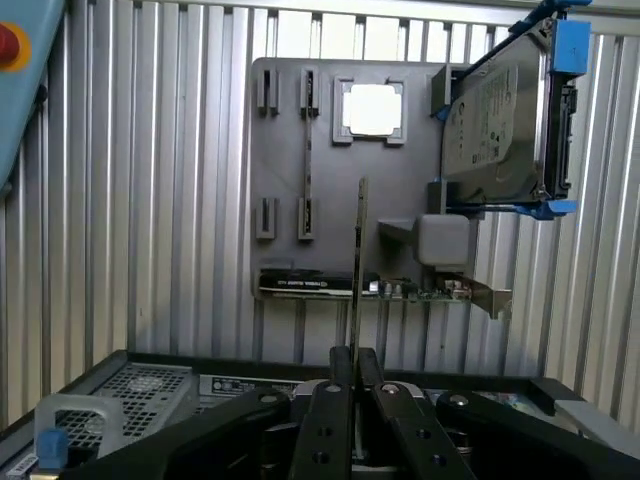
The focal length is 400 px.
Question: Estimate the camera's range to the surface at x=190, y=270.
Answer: That's 0.367 m.

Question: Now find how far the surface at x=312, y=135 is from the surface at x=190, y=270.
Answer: The distance is about 0.167 m.

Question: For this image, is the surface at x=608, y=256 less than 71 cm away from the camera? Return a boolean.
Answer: true

